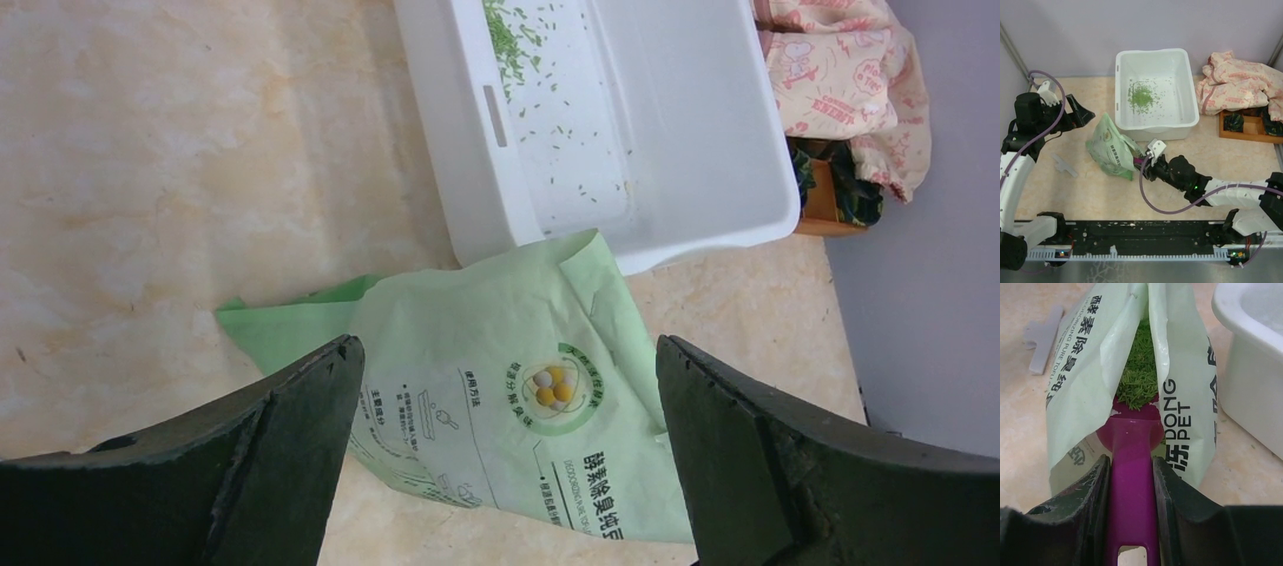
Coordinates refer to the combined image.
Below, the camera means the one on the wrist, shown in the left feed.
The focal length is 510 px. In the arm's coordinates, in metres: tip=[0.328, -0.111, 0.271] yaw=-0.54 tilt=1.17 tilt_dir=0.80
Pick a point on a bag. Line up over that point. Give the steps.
Bag: at (518, 390)
Where the gripper would land: (396, 372)
Gap right in the image ≈ 0.047 m
Gap up in the image ≈ -0.009 m
Image right, in the arm's axes = (cos(yaw), sin(yaw)) = (cos(-0.54), sin(-0.54)) = (0.858, -0.514)
Image up, in the arm's axes = (-sin(yaw), cos(yaw)) = (0.514, 0.858)
Move = gap right × image right + gap up × image up = 0.047 × (0.858, -0.514) + (-0.009) × (0.514, 0.858) = (0.036, -0.032) m
New position = tip + move = (0.328, -0.111) + (0.036, -0.032) = (0.364, -0.143) m
Length of the move = √(0.036² + (-0.032)²) = 0.048 m
Already lined up (within 0.02 m)? 0.048 ≥ 0.02, so no
